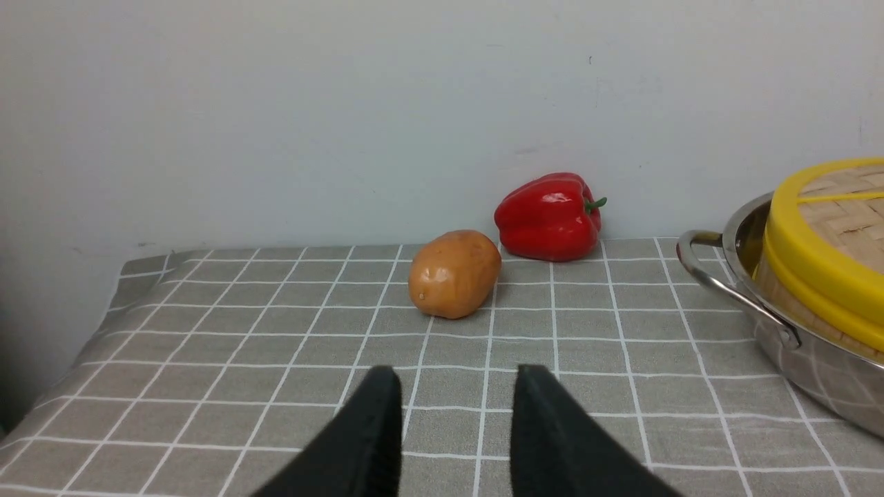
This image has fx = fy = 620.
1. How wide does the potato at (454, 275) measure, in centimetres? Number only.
6.8
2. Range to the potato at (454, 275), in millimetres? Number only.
462
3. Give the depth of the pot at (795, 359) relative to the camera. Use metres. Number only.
0.371
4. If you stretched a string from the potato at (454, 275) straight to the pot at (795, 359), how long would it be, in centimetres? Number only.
22.5
